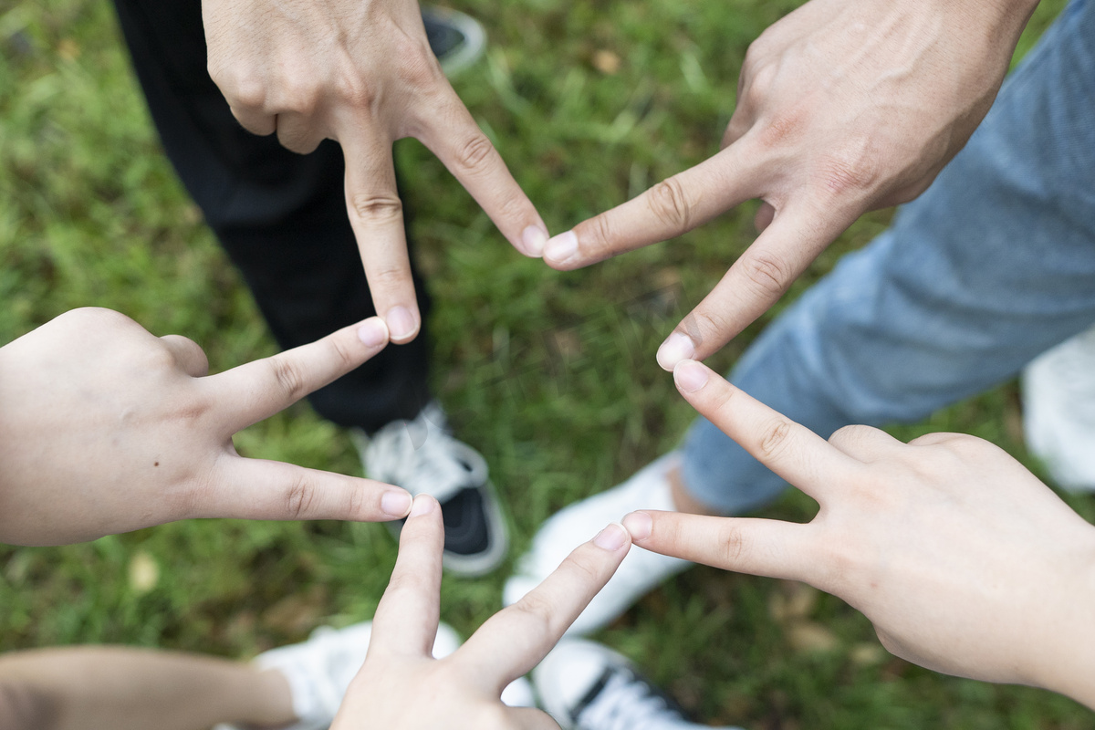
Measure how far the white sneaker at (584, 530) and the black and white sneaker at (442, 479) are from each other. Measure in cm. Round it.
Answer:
about 14cm
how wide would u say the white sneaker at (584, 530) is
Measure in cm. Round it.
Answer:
about 10cm
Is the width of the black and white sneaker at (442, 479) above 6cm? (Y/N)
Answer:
Y
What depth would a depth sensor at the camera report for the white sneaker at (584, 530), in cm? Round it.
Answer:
about 70cm
